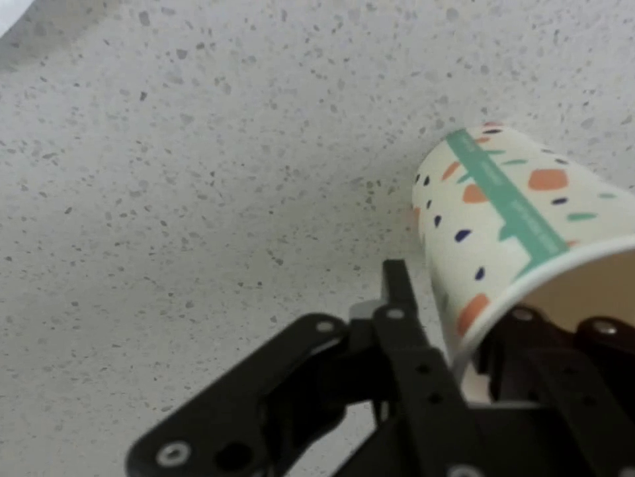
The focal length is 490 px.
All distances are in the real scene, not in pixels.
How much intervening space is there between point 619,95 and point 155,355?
25.2 centimetres

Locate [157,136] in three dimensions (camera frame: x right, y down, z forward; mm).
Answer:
(-63, -40, 196)

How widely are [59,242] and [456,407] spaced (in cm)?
19.6

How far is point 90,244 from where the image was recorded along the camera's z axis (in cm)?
22.2

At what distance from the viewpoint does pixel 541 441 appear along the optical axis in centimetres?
8.5

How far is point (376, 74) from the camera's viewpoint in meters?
0.19

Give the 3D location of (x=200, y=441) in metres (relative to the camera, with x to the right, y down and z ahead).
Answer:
(-0.020, 0.035, 0.085)

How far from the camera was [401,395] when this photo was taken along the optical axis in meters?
0.09

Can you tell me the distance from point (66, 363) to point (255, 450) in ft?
0.71

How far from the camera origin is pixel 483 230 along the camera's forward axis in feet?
0.44

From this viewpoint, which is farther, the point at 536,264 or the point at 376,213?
the point at 376,213

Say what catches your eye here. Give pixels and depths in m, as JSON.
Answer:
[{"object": "paper cup", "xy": [522, 192], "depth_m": 0.138}]

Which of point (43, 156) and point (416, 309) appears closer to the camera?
point (416, 309)

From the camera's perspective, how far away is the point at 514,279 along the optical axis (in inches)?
4.43

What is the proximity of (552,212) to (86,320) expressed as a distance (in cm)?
21.9

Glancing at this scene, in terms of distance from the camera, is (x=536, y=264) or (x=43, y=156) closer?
(x=536, y=264)

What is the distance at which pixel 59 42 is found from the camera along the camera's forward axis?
0.577 feet

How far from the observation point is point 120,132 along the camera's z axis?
7.66 inches
